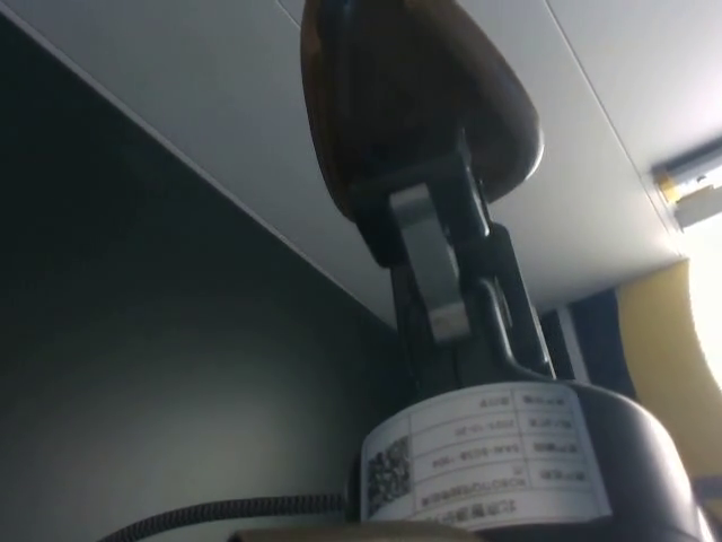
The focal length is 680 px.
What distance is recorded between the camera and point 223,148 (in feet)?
4.943

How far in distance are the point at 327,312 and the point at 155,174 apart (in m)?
0.573

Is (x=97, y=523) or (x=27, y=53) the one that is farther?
(x=27, y=53)

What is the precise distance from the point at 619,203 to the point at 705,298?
12.30 inches

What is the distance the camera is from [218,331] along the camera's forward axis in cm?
142.4

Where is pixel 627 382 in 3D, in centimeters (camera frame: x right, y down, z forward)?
(68.0, 25.3, 177.5)

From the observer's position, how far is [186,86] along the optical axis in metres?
1.385

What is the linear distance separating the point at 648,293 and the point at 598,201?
33.7 centimetres

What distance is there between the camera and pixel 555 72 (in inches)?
52.38

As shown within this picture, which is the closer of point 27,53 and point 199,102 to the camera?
point 27,53

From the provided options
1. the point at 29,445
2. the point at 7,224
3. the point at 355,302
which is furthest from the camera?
the point at 355,302

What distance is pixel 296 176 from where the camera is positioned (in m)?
1.577

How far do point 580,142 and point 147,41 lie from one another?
899 mm

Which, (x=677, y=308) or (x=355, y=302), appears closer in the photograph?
(x=677, y=308)

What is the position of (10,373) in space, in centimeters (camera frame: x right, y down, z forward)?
(-53.0, 13.4, 104.1)

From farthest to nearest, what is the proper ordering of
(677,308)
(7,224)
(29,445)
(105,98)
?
(677,308)
(105,98)
(7,224)
(29,445)

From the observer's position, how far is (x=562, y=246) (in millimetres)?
1756

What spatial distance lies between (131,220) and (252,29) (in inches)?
16.99

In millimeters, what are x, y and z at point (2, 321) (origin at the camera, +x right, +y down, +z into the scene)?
(-554, 58, 1065)

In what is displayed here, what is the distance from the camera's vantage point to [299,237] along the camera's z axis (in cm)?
173.6

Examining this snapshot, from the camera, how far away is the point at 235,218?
160.5 centimetres

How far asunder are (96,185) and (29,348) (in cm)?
36.1

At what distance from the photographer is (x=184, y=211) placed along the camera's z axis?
1.472m
